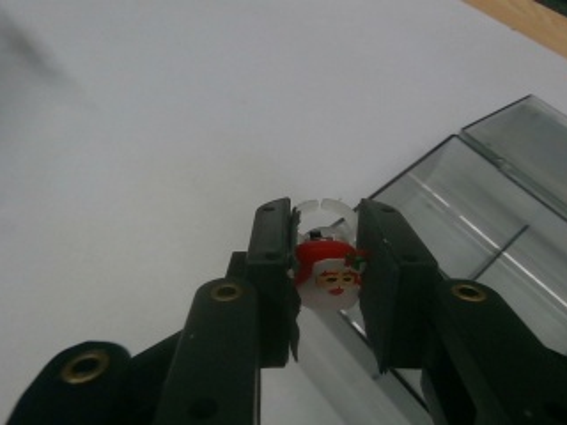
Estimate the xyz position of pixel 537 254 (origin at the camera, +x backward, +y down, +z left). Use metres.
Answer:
(-0.221, 0.024, -0.147)

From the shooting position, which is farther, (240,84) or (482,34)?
(482,34)

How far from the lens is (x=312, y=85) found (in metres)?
0.296

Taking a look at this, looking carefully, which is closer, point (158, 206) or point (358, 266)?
point (358, 266)

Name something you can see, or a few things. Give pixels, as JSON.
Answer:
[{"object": "small Santa ring", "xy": [328, 266]}]

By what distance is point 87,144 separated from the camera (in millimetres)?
261

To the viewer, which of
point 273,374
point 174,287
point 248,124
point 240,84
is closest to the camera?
point 273,374

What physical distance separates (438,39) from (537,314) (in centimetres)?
23.9

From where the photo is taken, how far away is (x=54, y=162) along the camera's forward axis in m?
0.253

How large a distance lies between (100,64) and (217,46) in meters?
0.093

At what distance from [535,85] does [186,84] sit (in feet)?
0.902

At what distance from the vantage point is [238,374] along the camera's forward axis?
0.051 meters

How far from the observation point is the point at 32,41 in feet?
1.031

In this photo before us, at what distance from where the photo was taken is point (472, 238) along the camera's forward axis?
0.758 feet

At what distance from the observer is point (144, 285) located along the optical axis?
0.211 meters

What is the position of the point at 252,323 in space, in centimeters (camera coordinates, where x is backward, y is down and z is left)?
(-6.1, 1.8, 0.5)

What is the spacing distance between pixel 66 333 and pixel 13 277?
0.159ft

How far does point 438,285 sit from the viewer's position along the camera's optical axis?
2.80 inches
